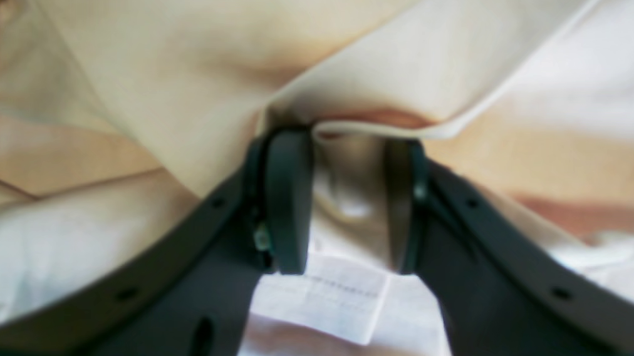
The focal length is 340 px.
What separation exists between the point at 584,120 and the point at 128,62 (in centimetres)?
17.6

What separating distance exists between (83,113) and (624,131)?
217 mm

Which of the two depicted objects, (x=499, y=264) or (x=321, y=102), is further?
(x=321, y=102)

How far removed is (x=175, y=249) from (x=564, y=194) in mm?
146

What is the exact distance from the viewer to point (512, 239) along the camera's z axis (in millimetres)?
67

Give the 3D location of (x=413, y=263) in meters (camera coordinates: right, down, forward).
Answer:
(0.027, 0.024, 0.095)

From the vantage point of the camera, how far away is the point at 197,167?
12.7 cm

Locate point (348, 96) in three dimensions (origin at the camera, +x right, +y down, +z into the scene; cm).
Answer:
(1.0, -2.6, 11.0)

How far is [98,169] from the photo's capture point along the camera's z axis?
0.150 m

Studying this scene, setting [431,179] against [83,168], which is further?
[83,168]

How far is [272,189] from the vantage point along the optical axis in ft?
0.289

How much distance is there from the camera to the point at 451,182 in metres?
0.087

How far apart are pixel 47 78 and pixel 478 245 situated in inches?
6.60

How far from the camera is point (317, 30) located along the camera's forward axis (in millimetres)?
121

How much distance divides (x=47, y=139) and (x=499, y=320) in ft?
0.584

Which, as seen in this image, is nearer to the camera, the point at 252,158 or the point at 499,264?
the point at 499,264

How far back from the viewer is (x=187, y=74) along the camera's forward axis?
0.414 feet

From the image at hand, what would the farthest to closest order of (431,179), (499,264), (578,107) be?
(578,107), (431,179), (499,264)

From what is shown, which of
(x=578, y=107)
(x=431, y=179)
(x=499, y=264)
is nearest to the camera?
(x=499, y=264)

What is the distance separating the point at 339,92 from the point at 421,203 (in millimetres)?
46

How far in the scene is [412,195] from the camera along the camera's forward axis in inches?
3.43

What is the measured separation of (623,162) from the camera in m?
0.129

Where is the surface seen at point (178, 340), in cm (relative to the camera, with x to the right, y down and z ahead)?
(-2.5, 2.9, 6.5)
